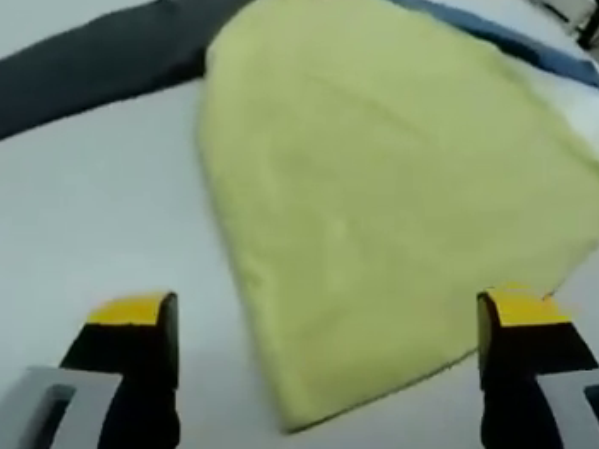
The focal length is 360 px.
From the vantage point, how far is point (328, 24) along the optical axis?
312 mm

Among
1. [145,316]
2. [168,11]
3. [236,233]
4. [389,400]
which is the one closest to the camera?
[145,316]

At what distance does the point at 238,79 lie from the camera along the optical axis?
0.25m

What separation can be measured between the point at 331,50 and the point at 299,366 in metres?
0.26

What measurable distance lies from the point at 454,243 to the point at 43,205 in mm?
243

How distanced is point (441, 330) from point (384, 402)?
48mm

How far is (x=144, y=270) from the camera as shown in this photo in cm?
16.9

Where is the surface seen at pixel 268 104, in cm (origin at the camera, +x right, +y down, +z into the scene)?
(-2.2, -8.1, 23.8)

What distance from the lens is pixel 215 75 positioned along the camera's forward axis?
245mm

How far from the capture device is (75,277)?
15.8 centimetres

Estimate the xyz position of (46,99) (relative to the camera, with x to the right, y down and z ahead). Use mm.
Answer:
(-192, -80, 212)

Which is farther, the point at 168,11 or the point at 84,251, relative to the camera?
the point at 168,11

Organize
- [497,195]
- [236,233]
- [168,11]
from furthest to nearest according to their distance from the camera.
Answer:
[168,11] → [497,195] → [236,233]

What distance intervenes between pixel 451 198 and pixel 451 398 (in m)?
0.13

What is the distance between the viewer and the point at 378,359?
15.9cm

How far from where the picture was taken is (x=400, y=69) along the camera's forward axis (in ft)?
0.95

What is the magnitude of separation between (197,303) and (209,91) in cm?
14.9

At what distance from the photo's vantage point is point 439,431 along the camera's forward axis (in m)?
0.14

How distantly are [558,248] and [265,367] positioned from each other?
0.681 feet

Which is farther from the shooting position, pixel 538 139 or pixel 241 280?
pixel 538 139

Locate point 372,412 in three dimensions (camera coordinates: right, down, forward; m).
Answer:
(0.030, 0.087, 0.146)

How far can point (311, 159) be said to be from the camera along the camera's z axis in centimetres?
21.8
